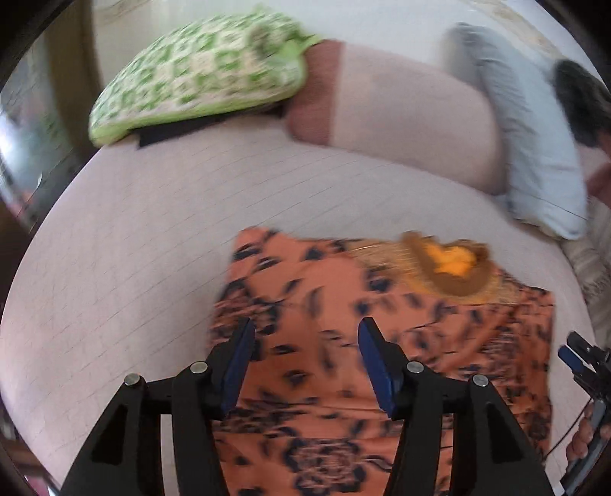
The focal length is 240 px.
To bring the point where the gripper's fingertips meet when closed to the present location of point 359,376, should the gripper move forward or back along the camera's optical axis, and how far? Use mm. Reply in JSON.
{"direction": "forward", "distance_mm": 65}

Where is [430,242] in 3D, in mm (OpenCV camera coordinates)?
(164, -25, 276)

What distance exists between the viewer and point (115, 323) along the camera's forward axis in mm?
206

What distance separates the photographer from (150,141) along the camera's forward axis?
398 mm

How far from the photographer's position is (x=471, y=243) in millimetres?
285

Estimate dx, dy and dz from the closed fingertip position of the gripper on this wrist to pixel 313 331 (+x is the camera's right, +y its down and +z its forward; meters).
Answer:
(0.008, 0.031, 0.086)

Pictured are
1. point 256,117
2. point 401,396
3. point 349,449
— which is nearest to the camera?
point 401,396

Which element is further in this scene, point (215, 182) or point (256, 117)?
point (256, 117)

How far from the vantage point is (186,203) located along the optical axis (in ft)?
1.04

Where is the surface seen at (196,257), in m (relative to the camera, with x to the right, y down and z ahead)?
(-0.133, -0.005, 0.266)

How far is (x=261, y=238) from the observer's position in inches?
10.53

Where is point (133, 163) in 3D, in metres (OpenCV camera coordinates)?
(-0.380, -0.218, 0.384)

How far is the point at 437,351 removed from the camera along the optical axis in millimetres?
211

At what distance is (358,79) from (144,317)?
20.66 inches

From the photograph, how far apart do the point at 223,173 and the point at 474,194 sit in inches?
19.60

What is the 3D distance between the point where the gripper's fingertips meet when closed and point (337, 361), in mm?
97

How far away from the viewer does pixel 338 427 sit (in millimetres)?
168

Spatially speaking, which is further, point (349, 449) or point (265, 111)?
point (265, 111)

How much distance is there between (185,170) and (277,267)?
277mm

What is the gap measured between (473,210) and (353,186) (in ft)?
0.81

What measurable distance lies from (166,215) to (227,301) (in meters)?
0.18

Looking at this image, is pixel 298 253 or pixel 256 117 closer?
pixel 298 253

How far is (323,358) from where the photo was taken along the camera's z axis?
20.4cm

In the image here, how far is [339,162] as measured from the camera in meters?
0.40

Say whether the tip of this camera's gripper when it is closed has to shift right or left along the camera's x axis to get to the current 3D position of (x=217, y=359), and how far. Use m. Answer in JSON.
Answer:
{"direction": "left", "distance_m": 0.033}

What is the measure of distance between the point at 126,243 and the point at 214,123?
13.21 inches

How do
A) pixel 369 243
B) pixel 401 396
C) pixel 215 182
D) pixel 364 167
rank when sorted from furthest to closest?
pixel 364 167 → pixel 215 182 → pixel 369 243 → pixel 401 396
